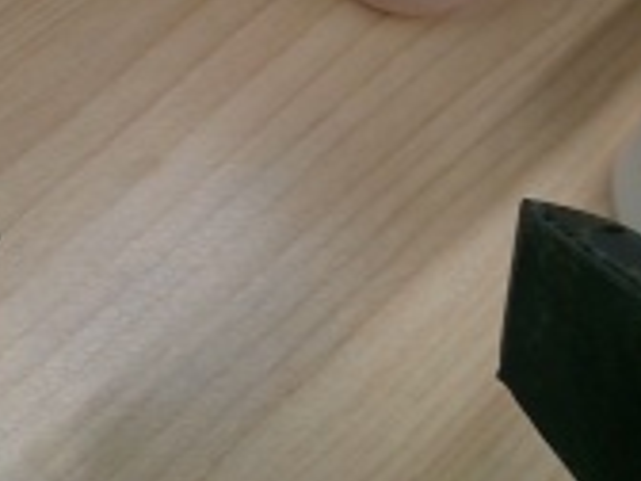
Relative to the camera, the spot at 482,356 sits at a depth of 0.17 meters.
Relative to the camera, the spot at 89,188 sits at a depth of 0.17 meters.
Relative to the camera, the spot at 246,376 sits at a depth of 0.16 meters.
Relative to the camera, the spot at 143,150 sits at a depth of 0.17 meters.
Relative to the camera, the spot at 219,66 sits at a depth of 0.18 meters.
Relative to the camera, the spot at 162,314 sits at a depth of 0.16 meters.
